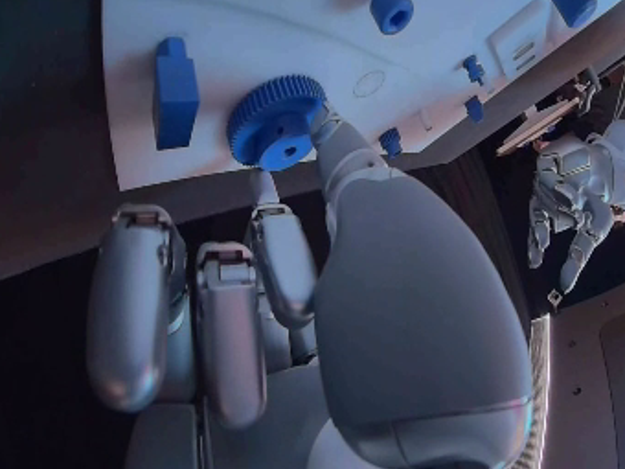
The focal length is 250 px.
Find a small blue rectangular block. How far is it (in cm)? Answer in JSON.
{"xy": [175, 100], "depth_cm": 6.1}
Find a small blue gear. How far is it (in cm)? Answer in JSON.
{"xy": [271, 127], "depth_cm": 11.8}
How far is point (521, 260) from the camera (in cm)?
206.4
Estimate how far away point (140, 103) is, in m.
0.080
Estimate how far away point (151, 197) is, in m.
0.145
